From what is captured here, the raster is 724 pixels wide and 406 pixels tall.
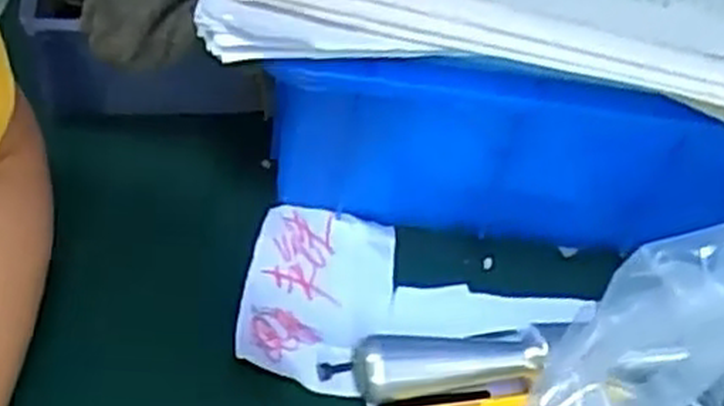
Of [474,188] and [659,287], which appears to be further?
[474,188]

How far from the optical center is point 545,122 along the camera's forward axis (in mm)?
309

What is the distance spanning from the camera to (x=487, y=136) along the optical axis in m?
0.321

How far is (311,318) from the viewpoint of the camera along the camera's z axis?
12.97 inches

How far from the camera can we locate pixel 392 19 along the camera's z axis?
287 mm

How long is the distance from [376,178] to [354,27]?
7.3cm

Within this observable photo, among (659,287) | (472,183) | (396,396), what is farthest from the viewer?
(472,183)

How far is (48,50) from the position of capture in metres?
0.349

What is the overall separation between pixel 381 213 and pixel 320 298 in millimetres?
47

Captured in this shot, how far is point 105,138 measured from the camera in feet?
1.223

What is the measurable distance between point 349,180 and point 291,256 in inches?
1.39

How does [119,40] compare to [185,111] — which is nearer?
[119,40]

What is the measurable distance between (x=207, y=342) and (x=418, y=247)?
9.2 centimetres

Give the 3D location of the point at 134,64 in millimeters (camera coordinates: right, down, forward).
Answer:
(-80, -49, 321)

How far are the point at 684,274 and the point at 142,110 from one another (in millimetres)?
222

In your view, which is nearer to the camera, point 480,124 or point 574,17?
point 574,17

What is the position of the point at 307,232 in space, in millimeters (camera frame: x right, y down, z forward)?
(-21, 11, 349)

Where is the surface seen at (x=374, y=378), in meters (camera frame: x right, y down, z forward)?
(0.004, 0.057, 0.300)

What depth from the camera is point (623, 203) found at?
0.354 meters

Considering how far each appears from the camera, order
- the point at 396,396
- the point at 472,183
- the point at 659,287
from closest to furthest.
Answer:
1. the point at 659,287
2. the point at 396,396
3. the point at 472,183

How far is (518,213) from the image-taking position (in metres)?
0.367

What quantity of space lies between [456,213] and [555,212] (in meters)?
0.038

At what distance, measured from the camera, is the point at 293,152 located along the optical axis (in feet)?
1.084
